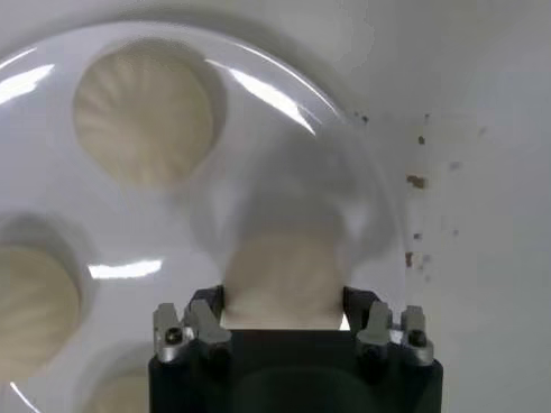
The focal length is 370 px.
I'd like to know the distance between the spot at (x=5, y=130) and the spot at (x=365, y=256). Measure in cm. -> 24.8 centimetres
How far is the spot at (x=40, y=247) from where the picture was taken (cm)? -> 23.8 centimetres
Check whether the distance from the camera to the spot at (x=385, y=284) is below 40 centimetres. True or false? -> true
